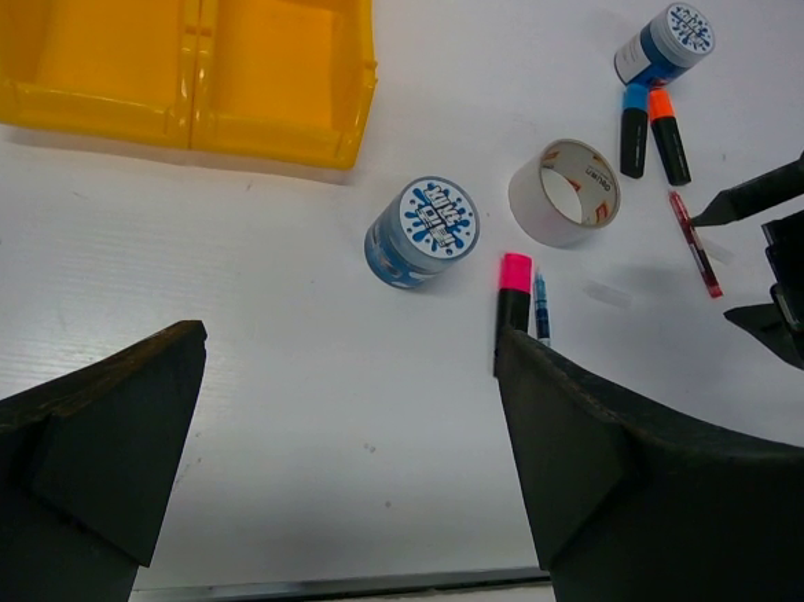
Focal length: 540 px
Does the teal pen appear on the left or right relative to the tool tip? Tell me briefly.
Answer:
right
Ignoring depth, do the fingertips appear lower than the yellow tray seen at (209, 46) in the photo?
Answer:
Yes.
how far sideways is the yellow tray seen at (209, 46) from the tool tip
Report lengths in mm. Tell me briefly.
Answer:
About 98 millimeters left, I think.
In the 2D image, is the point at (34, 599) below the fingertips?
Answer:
Yes.
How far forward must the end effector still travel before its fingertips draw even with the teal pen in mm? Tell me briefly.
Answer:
180 millimeters from the fingertips.
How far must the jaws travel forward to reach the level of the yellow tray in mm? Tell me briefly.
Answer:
Looks like 248 millimeters.
